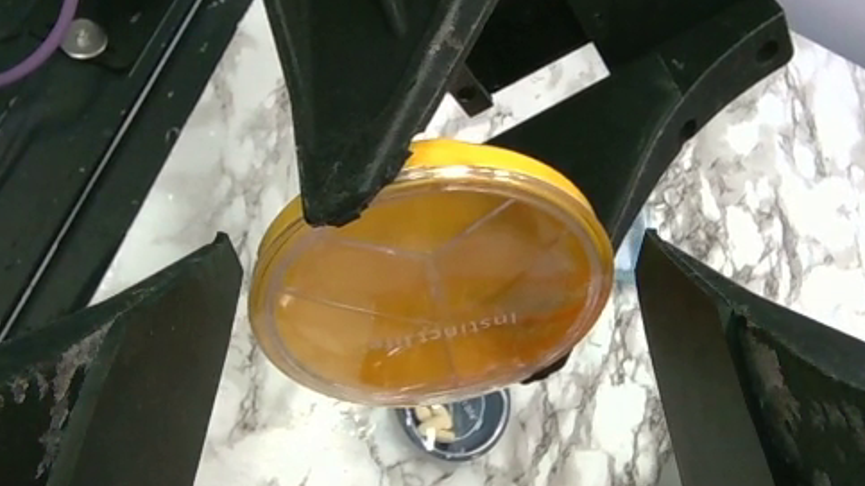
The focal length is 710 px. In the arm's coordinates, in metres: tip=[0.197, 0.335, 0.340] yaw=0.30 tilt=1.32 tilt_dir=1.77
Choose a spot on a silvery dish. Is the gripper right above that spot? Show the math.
Silvery dish: at (455, 422)
Spot straight below the gripper: (434, 261)
Offset right in the picture ≈ 0.126 m
Offset up in the picture ≈ -0.003 m
Picture right, in the arm's axes = (cos(yaw), sin(yaw)) = (cos(0.30), sin(0.30)) = (0.955, 0.296)
Picture up, in the arm's axes = (-sin(yaw), cos(yaw)) = (-0.296, 0.955)
Move = offset right × picture right + offset up × picture up = 0.126 × (0.955, 0.296) + (-0.003) × (-0.296, 0.955) = (0.121, 0.034) m
Target = tip + move = (0.197, 0.335) + (0.121, 0.034) = (0.318, 0.369) m
Length of the move = √(0.121² + 0.034²) = 0.126 m
Lined up (within 0.02 m)? 0.126 ≥ 0.02, so no
